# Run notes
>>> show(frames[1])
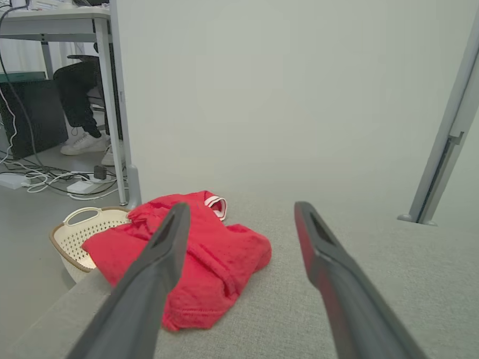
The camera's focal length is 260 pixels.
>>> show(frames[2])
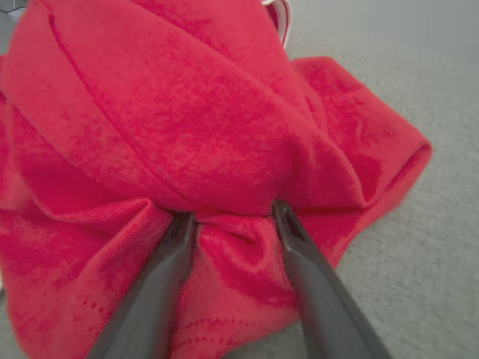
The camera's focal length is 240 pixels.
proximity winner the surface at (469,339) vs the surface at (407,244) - The surface at (469,339).
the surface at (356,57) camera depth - 19.9 cm.
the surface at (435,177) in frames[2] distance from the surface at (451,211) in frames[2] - 2.1 cm.
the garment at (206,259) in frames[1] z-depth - 26.8 cm.
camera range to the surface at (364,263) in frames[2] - 9.6 cm.
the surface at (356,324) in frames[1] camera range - 5.8 cm.
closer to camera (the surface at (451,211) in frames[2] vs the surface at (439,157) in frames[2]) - The surface at (451,211) in frames[2].
